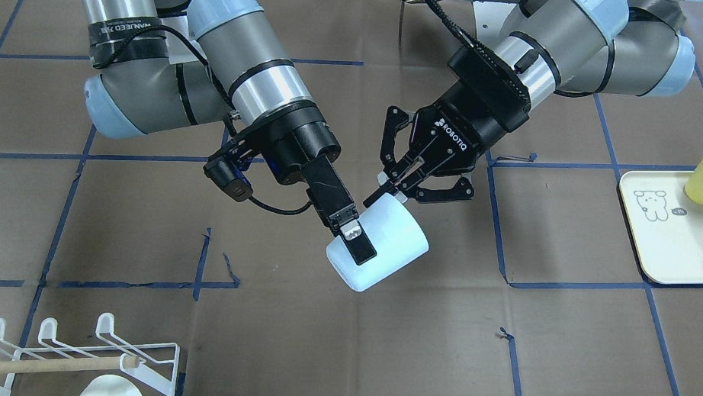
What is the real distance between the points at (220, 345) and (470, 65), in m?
0.57
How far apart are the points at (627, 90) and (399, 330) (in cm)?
46.8
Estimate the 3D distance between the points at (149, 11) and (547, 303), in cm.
69.3
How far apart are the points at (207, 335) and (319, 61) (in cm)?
58.4
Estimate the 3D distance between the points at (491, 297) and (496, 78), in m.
0.47
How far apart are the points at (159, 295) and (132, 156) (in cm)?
27.8
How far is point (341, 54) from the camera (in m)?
1.10
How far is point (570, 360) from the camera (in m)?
0.81
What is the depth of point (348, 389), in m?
0.77
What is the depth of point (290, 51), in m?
1.10
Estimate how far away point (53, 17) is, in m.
1.11
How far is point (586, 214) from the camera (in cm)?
94.1
